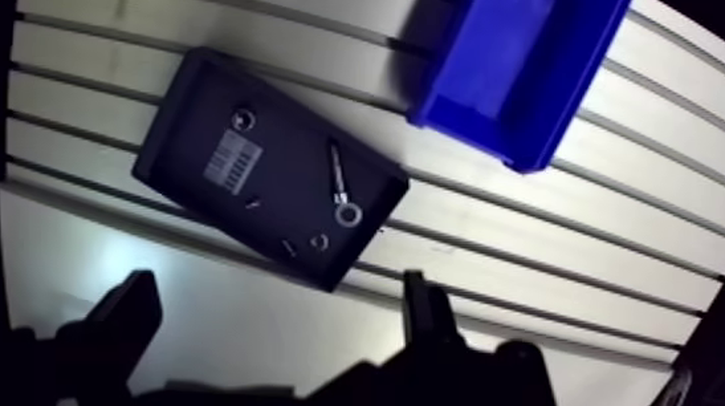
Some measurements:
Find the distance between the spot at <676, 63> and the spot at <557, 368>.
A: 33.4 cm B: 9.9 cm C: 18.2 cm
A: 33.4 cm

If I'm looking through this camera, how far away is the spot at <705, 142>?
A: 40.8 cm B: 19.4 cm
A: 40.8 cm

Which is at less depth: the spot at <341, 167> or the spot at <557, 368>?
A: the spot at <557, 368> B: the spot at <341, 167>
B: the spot at <341, 167>

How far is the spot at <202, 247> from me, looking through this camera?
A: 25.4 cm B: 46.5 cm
B: 46.5 cm

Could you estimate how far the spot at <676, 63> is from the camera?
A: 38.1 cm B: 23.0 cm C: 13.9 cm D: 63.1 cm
A: 38.1 cm

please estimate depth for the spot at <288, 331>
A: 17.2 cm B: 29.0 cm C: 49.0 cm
C: 49.0 cm

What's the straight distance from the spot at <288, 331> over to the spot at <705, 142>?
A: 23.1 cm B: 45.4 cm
B: 45.4 cm

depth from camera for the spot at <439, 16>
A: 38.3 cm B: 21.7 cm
A: 38.3 cm

